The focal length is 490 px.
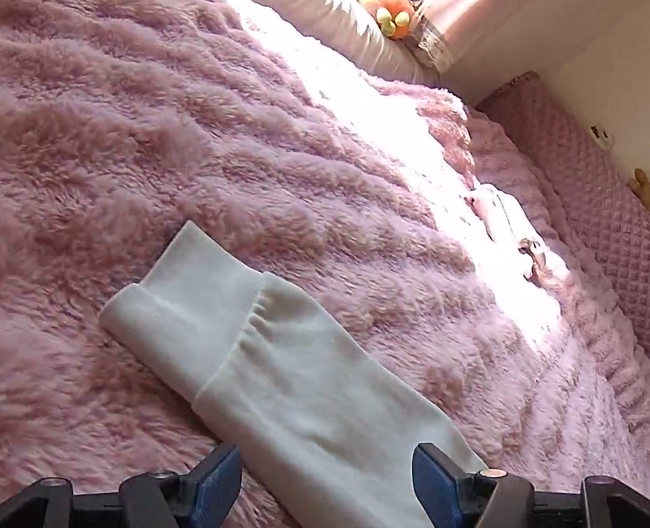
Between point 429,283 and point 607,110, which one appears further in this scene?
point 607,110

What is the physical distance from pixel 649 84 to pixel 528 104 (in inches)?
26.55

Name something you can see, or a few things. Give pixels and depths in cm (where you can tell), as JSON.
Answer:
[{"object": "outstretched sleeve", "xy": [305, 384]}, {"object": "ribbed cuff", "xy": [180, 298], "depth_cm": 22.6}]

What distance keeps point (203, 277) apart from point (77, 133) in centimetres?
10.6

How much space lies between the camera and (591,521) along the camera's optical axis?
6.7cm

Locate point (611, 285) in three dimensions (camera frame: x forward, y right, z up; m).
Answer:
(1.725, 1.140, -0.053)

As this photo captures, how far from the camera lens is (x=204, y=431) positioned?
0.621 feet

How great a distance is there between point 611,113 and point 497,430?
215.7cm

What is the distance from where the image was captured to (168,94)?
0.330 m

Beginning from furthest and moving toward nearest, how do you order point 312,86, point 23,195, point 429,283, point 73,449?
point 312,86 → point 429,283 → point 23,195 → point 73,449

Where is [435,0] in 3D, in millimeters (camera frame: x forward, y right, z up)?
(1358, 335, 834)

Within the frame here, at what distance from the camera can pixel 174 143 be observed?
0.982 ft

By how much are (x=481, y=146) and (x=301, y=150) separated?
4.075 ft

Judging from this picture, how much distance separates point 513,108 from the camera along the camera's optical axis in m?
1.994

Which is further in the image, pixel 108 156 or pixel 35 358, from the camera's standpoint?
pixel 108 156

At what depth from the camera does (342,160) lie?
1.862 feet

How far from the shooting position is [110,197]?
229mm

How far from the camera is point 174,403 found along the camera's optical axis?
0.618 ft
